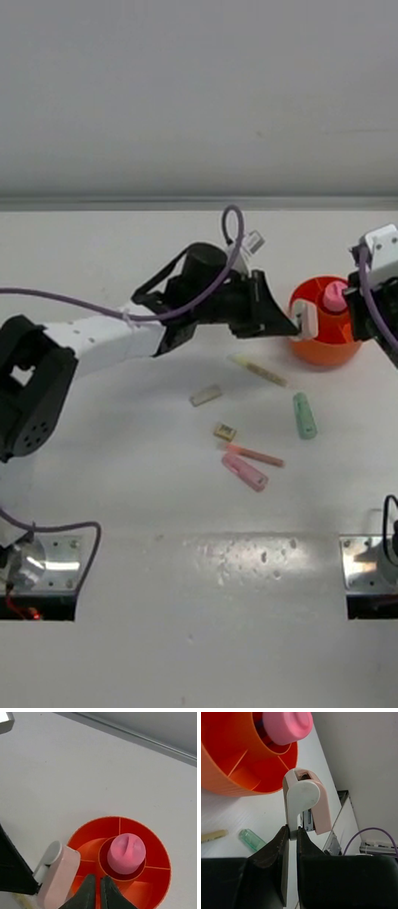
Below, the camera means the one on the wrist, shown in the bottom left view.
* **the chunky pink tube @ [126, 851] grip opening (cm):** 4
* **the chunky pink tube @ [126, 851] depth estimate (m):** 0.29
